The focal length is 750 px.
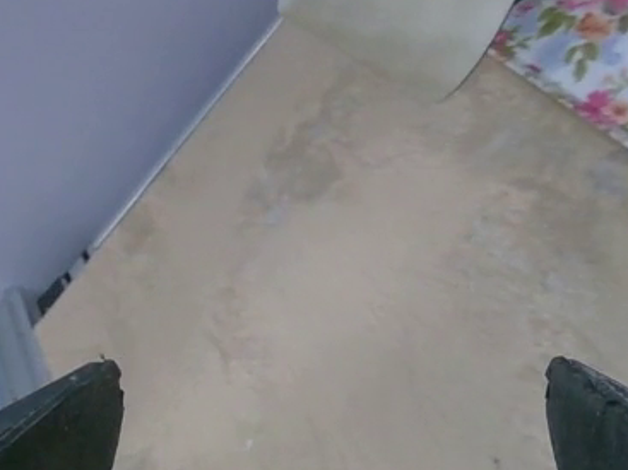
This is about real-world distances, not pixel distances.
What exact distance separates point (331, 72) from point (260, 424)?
0.920ft

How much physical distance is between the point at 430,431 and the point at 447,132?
7.88 inches

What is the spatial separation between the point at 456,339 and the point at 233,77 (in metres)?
0.37

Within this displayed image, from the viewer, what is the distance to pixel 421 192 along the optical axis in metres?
0.49

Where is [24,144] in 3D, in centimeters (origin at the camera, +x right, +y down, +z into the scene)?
(-26.2, -8.1, 68.6)

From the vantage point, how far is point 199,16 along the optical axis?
0.69 meters

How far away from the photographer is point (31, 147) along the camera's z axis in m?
0.69

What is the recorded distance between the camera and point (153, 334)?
60.6 cm

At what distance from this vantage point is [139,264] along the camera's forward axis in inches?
25.89

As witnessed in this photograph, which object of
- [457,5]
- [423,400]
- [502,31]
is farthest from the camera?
[502,31]

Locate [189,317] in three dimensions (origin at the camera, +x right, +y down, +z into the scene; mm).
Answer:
(-98, 65, 587)

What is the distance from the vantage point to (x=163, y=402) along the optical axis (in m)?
0.57

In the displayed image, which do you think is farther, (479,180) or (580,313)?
(479,180)

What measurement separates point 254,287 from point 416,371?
163mm

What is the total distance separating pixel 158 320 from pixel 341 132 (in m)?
0.21

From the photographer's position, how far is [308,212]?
21.73 inches

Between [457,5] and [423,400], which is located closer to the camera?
[457,5]

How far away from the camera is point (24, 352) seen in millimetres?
700

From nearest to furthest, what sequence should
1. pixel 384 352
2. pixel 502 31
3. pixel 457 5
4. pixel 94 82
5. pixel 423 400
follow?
1. pixel 457 5
2. pixel 423 400
3. pixel 384 352
4. pixel 502 31
5. pixel 94 82

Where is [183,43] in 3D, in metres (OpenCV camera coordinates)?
(-0.120, -0.176, 0.704)

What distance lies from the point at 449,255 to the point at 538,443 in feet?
0.43

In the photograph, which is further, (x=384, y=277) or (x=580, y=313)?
(x=384, y=277)

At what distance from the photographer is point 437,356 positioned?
1.428 ft
